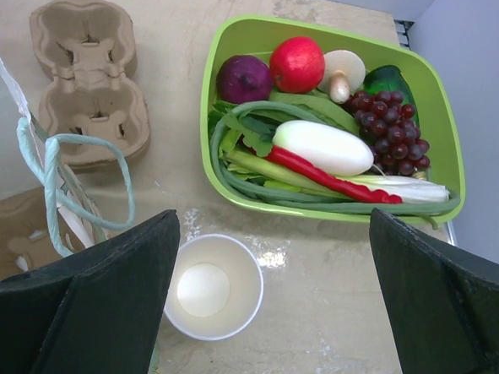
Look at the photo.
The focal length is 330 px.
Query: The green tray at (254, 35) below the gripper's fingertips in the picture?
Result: No.
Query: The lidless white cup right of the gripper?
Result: No.
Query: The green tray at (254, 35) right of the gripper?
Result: No.
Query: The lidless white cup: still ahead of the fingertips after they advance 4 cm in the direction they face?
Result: Yes.
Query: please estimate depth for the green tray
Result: About 46.8 cm.
